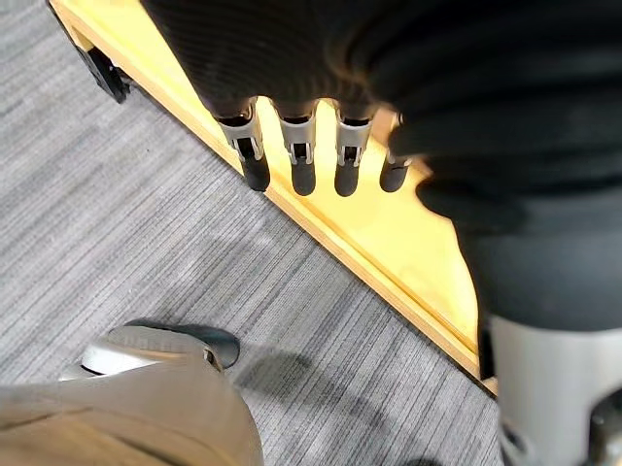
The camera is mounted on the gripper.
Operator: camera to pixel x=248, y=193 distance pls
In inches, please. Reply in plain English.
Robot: From the look of it, pixel x=248, y=193 is 20.8 in from the camera.
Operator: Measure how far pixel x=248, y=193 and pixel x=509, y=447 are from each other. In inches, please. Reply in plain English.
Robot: Straight-line distance, pixel x=248, y=193 to pixel x=509, y=447: 19.9 in.
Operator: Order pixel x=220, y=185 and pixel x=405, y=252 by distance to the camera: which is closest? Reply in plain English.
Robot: Depth-wise, of pixel x=220, y=185 and pixel x=405, y=252, the nearer is pixel x=405, y=252.
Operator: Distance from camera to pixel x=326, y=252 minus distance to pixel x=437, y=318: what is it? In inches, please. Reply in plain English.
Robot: Pixel x=326, y=252 is more remote from the camera than pixel x=437, y=318 by 7.7 in.
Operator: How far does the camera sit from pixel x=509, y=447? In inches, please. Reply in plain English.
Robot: In camera coordinates, pixel x=509, y=447 has a depth of 3.2 in.
